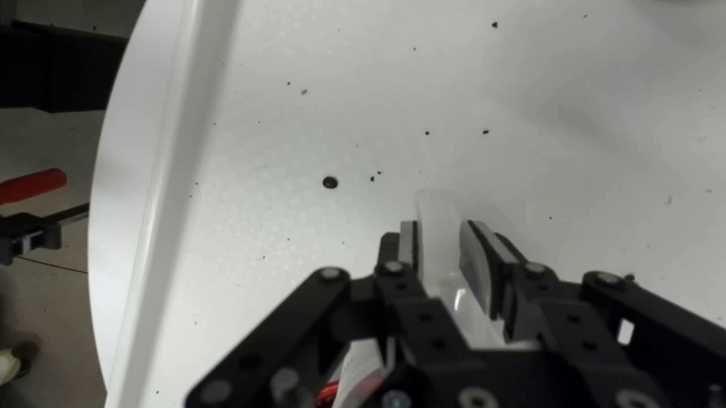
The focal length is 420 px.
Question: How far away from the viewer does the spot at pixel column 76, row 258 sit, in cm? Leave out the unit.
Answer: 129.4

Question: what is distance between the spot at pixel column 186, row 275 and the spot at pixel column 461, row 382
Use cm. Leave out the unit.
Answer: 29.2

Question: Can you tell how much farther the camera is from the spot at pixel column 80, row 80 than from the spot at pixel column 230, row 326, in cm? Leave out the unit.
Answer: 10.4

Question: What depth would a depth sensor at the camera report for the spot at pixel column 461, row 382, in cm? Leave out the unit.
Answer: 7.5

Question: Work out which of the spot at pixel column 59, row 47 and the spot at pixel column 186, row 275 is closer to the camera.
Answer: spot at pixel column 186, row 275

